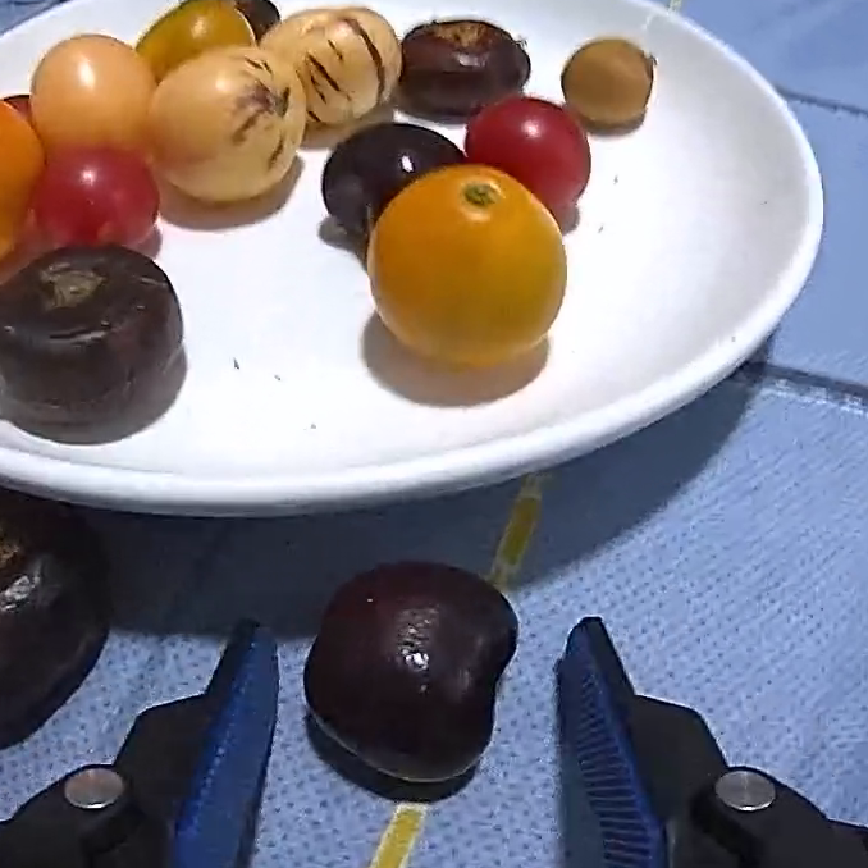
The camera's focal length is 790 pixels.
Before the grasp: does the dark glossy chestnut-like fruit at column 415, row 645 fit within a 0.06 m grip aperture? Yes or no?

yes

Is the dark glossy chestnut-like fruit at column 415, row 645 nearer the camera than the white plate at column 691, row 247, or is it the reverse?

The dark glossy chestnut-like fruit is nearer.

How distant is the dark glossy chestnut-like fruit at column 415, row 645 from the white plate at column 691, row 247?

Around 12.0 cm, point to point.

